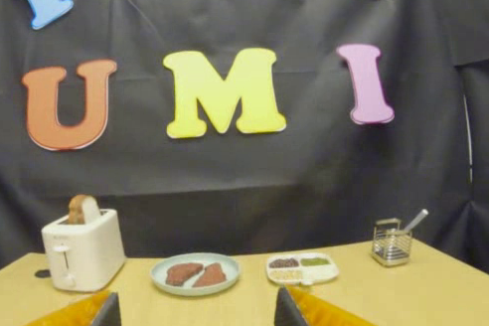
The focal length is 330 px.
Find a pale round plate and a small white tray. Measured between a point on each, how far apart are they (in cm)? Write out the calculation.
Pale round plate: at (208, 257), depth ≈ 77.5 cm
Small white tray: at (304, 275), depth ≈ 63.0 cm
Gap across the image ≈ 20.0 cm
Depth gap = 77.5 - 63.0 = 14.5 cm
Total distance = sqrt(gap across the image^2 + depth gap^2) = sqrt(20.0^2 + 14.5^2) = 24.7 cm
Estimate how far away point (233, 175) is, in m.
0.91
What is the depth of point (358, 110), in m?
0.91
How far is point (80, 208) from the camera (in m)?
0.68
